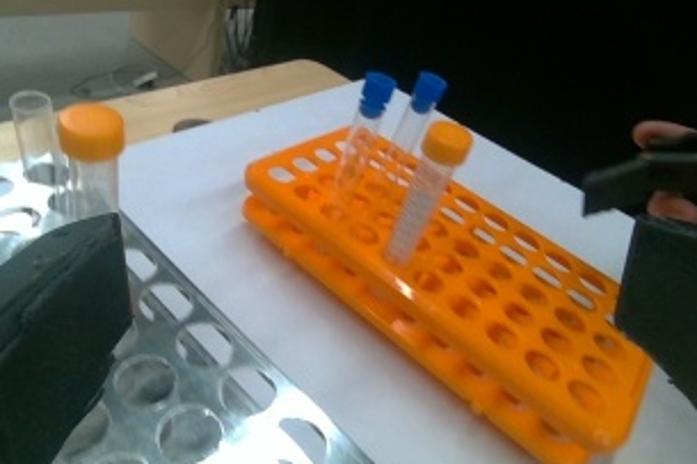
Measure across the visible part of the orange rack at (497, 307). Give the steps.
Real span ≈ 24.0 cm
Edges: (278, 153), (634, 413)
Apparent span = √((634 - 278)² + (413 - 153)²) = 441 px
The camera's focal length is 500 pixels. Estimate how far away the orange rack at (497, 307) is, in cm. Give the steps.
Depth = focal length · real span / apparent span = 500 · 24.0 / 441 = 27.2 cm
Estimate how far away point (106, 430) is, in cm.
14.2
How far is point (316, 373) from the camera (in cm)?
26.2
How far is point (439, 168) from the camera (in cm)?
22.2
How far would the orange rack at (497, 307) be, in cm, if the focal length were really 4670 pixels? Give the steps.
Depth = focal length · real span / apparent span = 4670 · 24.0 / 441 = 254.1 cm
